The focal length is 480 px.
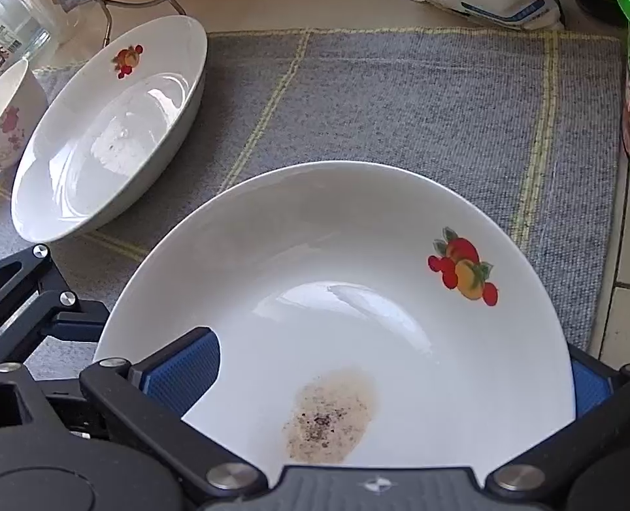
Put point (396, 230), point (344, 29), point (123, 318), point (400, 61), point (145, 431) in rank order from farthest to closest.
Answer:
point (344, 29), point (400, 61), point (123, 318), point (396, 230), point (145, 431)

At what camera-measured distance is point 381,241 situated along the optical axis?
16.3cm

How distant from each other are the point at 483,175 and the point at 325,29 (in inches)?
5.87

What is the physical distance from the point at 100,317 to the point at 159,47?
214 mm

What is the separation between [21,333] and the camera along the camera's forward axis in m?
0.17

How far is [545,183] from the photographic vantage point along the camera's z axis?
6.60 inches

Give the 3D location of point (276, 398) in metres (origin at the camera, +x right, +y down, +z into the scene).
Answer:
(-0.015, 0.052, 0.171)

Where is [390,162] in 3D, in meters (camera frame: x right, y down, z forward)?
(0.032, -0.040, 0.203)

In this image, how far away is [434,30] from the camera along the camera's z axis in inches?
8.90

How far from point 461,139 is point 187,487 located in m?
0.17

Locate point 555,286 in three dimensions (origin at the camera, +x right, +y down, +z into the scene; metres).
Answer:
(0.081, 0.012, 0.151)

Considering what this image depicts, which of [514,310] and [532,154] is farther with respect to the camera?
[532,154]

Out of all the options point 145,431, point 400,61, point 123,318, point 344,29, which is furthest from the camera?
point 344,29

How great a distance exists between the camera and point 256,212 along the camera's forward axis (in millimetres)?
178

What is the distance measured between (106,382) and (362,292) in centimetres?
10.3

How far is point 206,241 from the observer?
0.18m

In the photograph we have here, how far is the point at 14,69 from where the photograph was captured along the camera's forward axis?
0.39 m

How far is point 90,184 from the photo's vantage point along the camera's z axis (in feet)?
0.98

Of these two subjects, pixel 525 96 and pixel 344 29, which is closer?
pixel 525 96

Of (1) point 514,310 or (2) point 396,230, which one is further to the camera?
(2) point 396,230

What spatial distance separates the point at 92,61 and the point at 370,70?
0.23 meters

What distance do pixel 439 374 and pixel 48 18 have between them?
577 mm

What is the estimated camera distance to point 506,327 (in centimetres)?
12.5
